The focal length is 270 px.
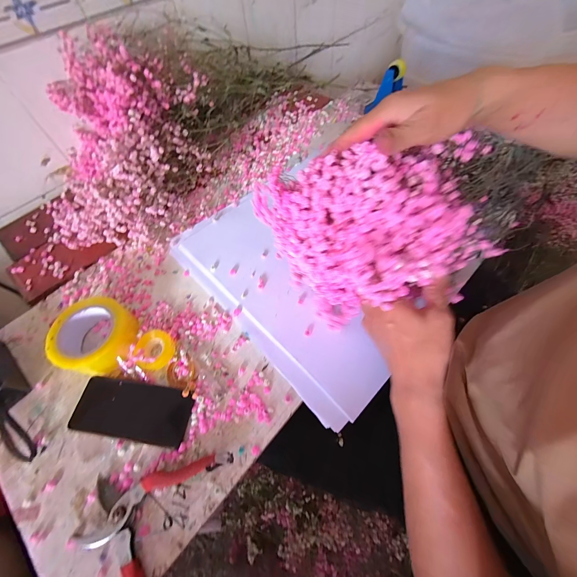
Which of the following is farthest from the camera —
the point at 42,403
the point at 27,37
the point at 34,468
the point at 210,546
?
the point at 210,546

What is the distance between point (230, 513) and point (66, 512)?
58.8 centimetres

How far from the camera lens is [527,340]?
0.275 meters

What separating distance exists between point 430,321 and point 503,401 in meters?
0.108

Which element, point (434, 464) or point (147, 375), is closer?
point (434, 464)

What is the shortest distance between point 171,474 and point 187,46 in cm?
88.1

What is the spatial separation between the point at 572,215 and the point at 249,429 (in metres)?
1.561

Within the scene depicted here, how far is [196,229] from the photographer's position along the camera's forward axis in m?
0.563

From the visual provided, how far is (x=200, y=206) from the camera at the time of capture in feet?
1.979

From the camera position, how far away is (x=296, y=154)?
2.265ft

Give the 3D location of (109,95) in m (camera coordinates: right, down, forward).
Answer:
(-0.356, -0.384, 0.536)

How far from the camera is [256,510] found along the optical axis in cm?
73.4

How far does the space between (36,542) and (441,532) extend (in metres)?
0.457

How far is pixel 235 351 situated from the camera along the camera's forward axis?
1.416 feet

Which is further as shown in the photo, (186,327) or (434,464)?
(186,327)

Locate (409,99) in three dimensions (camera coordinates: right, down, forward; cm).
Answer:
(11.5, -18.1, 25.9)

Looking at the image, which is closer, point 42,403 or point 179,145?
point 42,403

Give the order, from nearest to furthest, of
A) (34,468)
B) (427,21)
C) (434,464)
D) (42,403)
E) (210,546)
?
(434,464) < (34,468) < (42,403) < (210,546) < (427,21)

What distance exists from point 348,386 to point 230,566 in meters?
0.756

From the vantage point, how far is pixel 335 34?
40.21 inches

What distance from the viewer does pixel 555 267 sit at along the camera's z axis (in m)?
1.097

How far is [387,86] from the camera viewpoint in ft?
2.195

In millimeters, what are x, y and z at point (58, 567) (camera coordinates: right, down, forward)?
(-273, 330, 321)
